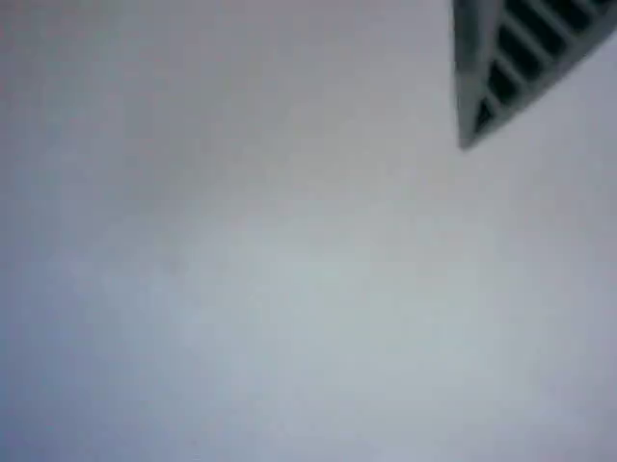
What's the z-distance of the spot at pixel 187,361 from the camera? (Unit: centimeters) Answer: 15.5 centimeters
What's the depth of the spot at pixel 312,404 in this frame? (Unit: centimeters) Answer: 15.1 centimeters
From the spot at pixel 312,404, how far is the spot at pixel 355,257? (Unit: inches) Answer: 2.1 inches
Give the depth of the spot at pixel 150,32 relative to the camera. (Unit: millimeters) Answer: 187 millimeters
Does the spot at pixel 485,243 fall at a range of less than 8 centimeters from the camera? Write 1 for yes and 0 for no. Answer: 0
